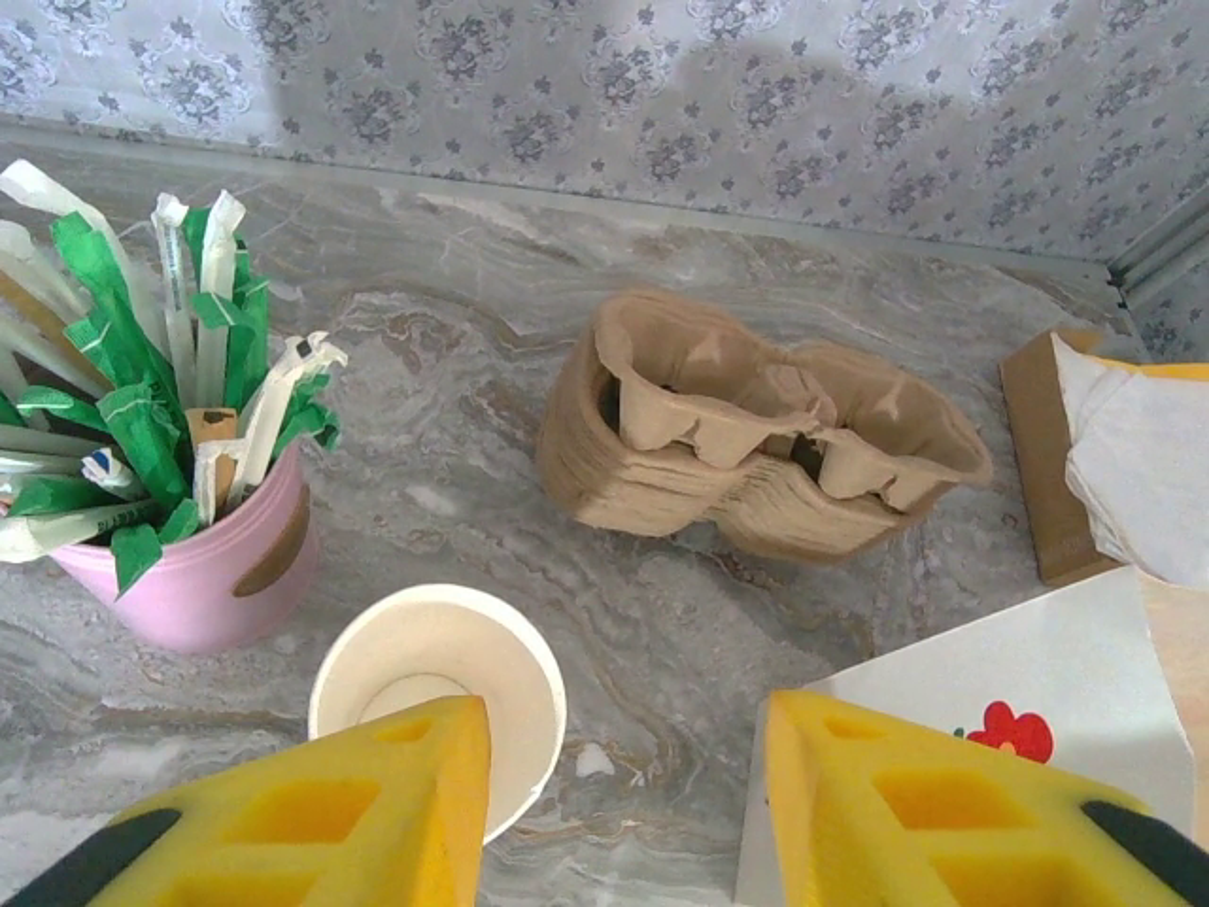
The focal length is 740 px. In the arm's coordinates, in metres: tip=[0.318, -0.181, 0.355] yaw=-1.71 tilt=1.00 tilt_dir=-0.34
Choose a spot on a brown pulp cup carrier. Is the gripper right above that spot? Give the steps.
Brown pulp cup carrier: at (903, 443)
Going straight down, the gripper lands at: (428, 840)
Gap right in the picture: about 0.230 m
Gap up in the picture: about 0.200 m
Picture right, in the arm's axes = (cos(yaw), sin(yaw)) = (cos(-1.71), sin(-1.71)) = (-0.139, -0.990)
Picture up, in the arm's axes = (-sin(yaw), cos(yaw)) = (0.990, -0.139)
Move = gap right * picture right + gap up * picture up = 0.230 * (-0.139, -0.990) + 0.200 * (0.990, -0.139) = (0.166, -0.256) m
Target = tip + move = (0.318, -0.181) + (0.166, -0.256) = (0.484, -0.437) m
Length of the move = sqrt(0.166^2 + (-0.256)^2) = 0.305 m
Lined up (within 0.02 m)? 0.305 >= 0.02, so no
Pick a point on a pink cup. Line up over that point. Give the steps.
Pink cup: at (233, 581)
Going straight down, the gripper lands at: (428, 840)
Gap right in the picture: about -0.100 m
Gap up in the picture: about 0.091 m
Picture right, in the arm's axes = (cos(yaw), sin(yaw)) = (cos(-1.71), sin(-1.71)) = (-0.139, -0.990)
Picture up, in the arm's axes = (-sin(yaw), cos(yaw)) = (0.990, -0.139)
Move = gap right * picture right + gap up * picture up = -0.100 * (-0.139, -0.990) + 0.091 * (0.990, -0.139) = (0.104, 0.086) m
Target = tip + move = (0.318, -0.181) + (0.104, 0.086) = (0.422, -0.095) m
Length of the move = sqrt(0.104^2 + 0.086^2) = 0.135 m
Lined up to begin with (within 0.02 m)? 0.135 >= 0.02, so no
